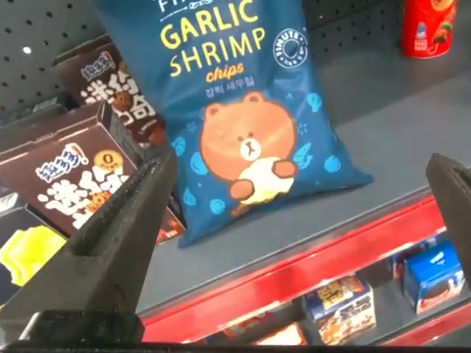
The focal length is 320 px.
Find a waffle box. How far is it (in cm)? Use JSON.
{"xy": [68, 168], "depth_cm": 25.2}
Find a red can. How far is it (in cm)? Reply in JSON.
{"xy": [424, 39], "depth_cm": 43.1}
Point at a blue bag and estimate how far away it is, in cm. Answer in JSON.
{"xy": [216, 54], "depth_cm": 28.5}
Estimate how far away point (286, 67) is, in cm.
28.2
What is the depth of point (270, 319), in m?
0.676
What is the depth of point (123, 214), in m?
0.093
